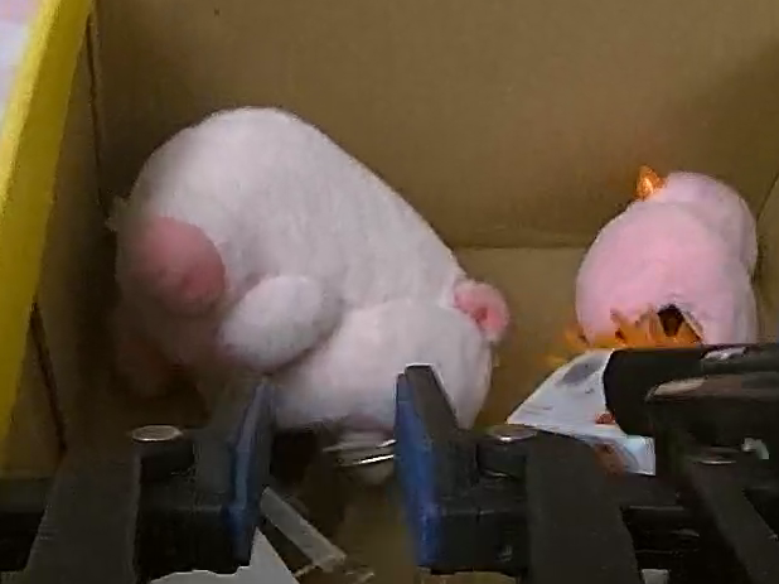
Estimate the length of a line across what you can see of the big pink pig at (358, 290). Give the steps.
Physical span ≈ 10.4 cm
Edge pixels: (114, 222), (505, 331)
Apparent span = √((505 - 114)² + (331 - 222)²) = 406 px
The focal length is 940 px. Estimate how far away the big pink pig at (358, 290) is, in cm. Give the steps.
Distance from the camera = focal length · physical span / apparent span = 940 · 10.4 / 406 = 24.1 cm
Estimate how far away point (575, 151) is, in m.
0.290
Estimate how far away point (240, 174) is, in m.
0.223
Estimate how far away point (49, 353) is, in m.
0.185
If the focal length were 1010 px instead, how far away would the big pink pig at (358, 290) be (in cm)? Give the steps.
Distance from the camera = focal length · physical span / apparent span = 1010 · 10.4 / 406 = 25.9 cm
